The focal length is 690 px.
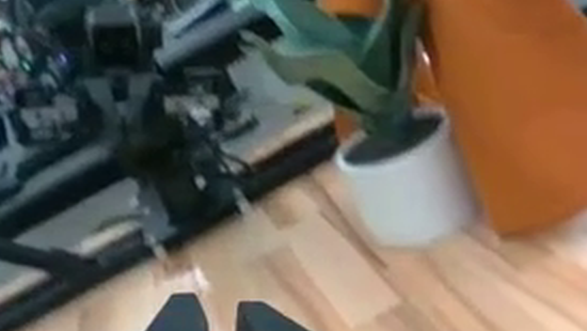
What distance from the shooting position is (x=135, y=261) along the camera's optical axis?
77.7 cm

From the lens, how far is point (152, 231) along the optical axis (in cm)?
78.4

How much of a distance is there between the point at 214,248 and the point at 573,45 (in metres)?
0.384

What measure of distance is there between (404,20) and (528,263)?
0.182 m

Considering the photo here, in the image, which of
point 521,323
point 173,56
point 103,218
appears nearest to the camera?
point 521,323

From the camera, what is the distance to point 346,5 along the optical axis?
1.801ft

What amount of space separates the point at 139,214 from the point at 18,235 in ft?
1.116

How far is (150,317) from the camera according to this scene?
64.9 cm

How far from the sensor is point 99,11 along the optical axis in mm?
604

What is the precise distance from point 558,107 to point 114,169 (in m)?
0.760

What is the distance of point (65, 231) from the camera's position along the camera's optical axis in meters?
1.012

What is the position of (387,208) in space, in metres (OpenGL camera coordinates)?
(0.069, -0.034, -0.566)

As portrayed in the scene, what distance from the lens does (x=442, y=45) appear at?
503mm

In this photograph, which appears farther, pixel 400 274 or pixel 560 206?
pixel 400 274

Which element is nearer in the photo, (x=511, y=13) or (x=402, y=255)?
(x=511, y=13)

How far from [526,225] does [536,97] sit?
0.085m

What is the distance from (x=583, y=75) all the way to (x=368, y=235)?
0.207 metres

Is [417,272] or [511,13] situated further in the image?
[417,272]

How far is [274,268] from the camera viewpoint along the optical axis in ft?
2.084

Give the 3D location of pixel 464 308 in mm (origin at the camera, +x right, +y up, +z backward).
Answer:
(108, -94, -480)

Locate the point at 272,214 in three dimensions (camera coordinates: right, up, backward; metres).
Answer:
(-0.025, -0.052, -0.742)

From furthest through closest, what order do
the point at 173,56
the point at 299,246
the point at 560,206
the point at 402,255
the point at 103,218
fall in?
the point at 173,56 > the point at 103,218 > the point at 299,246 > the point at 402,255 > the point at 560,206

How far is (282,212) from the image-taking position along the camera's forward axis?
73.2 centimetres
